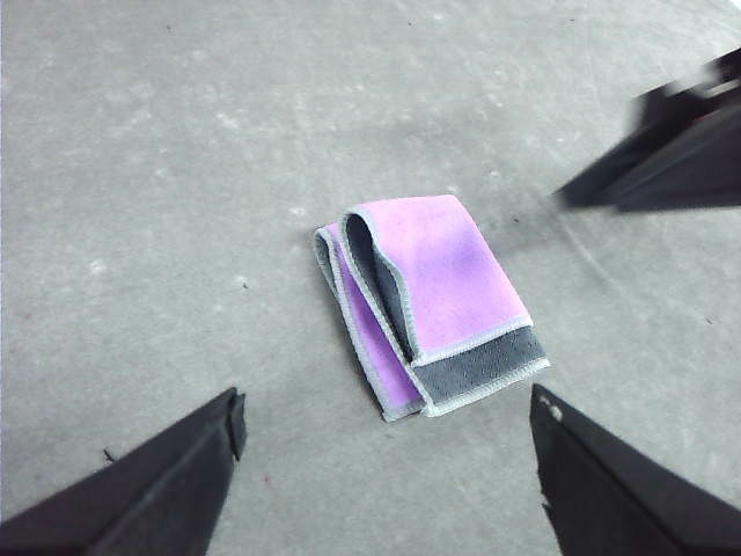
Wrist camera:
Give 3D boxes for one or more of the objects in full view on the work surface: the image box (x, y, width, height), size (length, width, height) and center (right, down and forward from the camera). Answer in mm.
1. purple and gray cloth: [315, 195, 234, 225]; [127, 111, 48]; [39, 12, 323] mm

